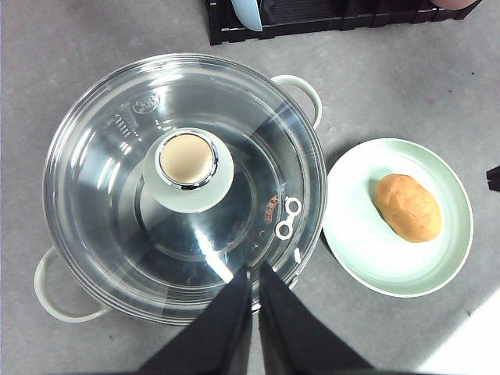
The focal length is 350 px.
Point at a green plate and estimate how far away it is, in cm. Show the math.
Position in the image: (396, 267)
Endpoints: (391, 295), (407, 141)
Apparent size = √((407 - 391)² + (295 - 141)²) = 155 px
Real size ≈ 20.5 cm
Distance = focal length · real size / apparent size = 350 · 20.5 / 155 = 46.3 cm
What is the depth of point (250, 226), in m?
0.419
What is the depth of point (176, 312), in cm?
29.2
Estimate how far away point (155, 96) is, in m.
0.352
